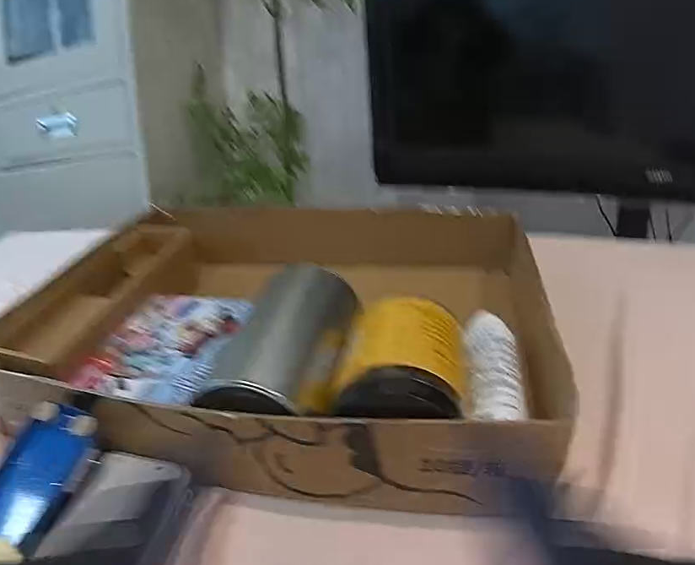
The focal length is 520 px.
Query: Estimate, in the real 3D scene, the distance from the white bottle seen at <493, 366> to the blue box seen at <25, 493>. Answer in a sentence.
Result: It comes to 31.6 cm.
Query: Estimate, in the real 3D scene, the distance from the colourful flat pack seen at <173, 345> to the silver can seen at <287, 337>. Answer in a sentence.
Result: It comes to 12.9 cm.
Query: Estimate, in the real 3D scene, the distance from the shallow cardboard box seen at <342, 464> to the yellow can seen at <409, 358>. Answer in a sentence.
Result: It comes to 7.2 cm.
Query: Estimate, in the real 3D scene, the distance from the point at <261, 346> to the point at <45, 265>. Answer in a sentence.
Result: It comes to 55.6 cm.
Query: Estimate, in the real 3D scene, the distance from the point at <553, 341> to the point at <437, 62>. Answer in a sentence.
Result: It comes to 68.8 cm.
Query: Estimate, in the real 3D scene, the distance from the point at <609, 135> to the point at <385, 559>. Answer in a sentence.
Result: It comes to 84.9 cm.
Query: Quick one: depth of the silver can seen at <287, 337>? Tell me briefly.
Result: Somewhere near 33.5 cm.
